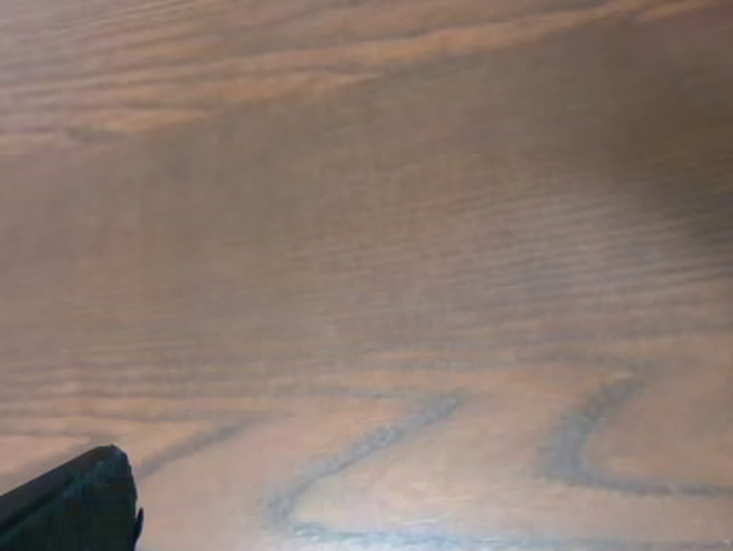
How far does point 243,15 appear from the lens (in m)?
0.412

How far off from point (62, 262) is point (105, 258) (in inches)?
1.19

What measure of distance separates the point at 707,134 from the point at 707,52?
0.044 m

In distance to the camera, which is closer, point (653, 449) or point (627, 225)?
point (653, 449)

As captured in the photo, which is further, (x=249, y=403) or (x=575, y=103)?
(x=249, y=403)

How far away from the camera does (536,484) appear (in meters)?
0.290

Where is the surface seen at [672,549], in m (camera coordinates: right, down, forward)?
(0.127, 0.114, 0.264)

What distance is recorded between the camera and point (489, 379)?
308mm

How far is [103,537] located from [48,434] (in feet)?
1.079

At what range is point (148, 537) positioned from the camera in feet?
1.157

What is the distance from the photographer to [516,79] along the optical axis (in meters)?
0.338

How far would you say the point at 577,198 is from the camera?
0.312m

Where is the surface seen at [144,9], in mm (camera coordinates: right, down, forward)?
(-140, -171, 441)

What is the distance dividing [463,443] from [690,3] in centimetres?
24.5

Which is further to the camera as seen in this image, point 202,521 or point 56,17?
point 56,17

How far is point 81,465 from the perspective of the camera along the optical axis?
9.0 cm

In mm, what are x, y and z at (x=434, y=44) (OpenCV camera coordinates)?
(38, -127, 360)

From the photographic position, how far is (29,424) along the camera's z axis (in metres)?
0.395

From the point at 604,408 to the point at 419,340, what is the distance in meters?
0.092

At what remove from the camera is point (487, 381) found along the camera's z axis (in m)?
0.308

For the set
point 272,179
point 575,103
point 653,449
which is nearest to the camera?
point 653,449

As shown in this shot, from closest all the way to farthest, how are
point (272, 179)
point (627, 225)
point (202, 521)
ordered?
point (627, 225) → point (202, 521) → point (272, 179)

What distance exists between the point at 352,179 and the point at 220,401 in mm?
134
